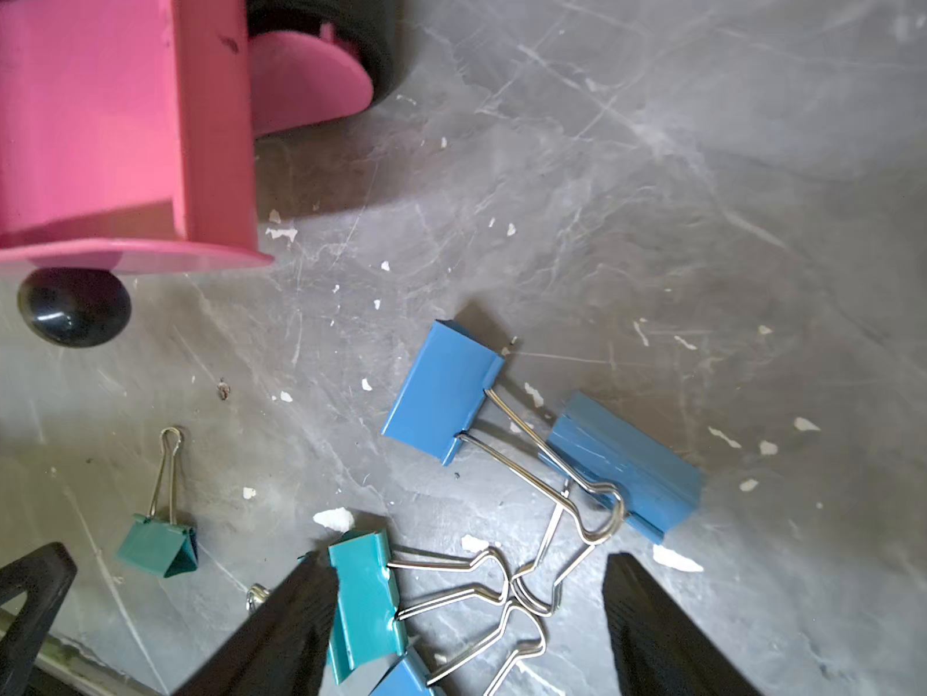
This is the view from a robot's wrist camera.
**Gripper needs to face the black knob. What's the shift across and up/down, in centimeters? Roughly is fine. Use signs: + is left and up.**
(+14, +4)

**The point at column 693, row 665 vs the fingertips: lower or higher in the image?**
lower

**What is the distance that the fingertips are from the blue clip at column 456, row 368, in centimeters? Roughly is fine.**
8

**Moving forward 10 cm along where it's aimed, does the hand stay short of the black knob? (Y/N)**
N

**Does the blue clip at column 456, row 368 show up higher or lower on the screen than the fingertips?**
higher

